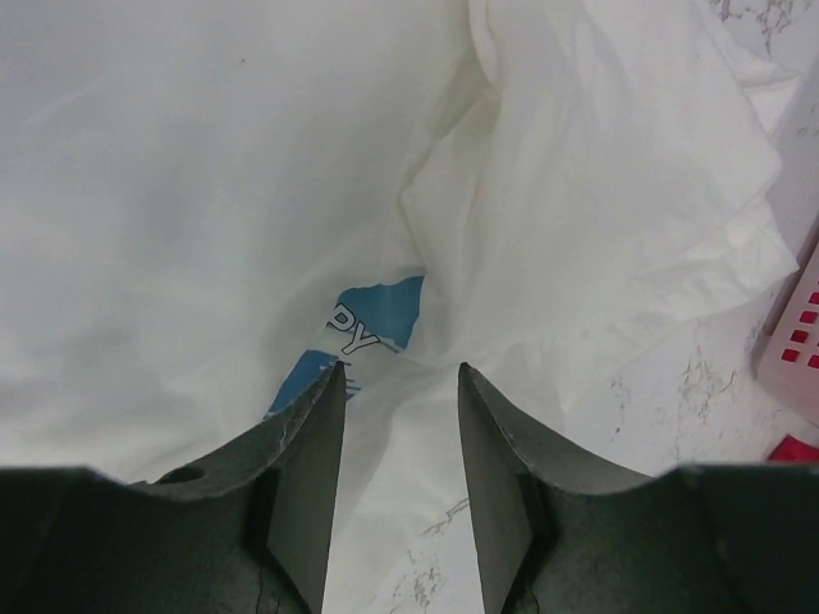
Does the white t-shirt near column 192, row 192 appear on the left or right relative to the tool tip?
left
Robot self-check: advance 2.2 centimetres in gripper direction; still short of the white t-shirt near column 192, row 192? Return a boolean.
true
